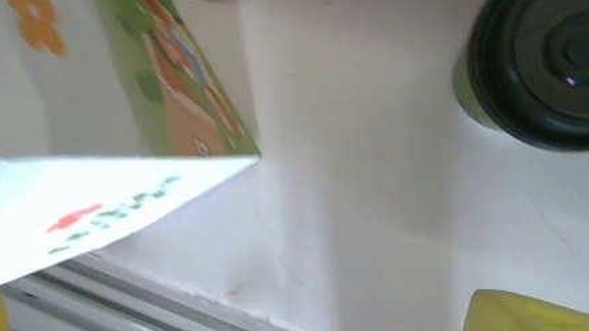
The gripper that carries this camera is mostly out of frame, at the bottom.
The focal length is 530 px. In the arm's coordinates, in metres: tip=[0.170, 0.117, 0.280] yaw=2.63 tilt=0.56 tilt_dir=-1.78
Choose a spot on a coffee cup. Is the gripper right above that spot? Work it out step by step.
Coffee cup: pixel (569, 53)
Spot straight below the gripper: (305, 202)
Gap right in the image ≈ 0.114 m
Gap up in the image ≈ 0.073 m
Image right, in the arm's axes = (cos(yaw), sin(yaw)) = (cos(2.63), sin(2.63)) = (-0.872, 0.490)
Image up, in the arm's axes = (-sin(yaw), cos(yaw)) = (-0.490, -0.872)
Move = gap right × image right + gap up × image up = 0.114 × (-0.872, 0.490) + 0.073 × (-0.490, -0.872) = (-0.135, -0.008) m
New position = tip + move = (0.170, 0.117) + (-0.135, -0.008) = (0.035, 0.109) m
Distance to move = √((-0.135)² + (-0.008)²) = 0.135 m
Lined up (within 0.02 m)? 0.135 ≥ 0.02, so no
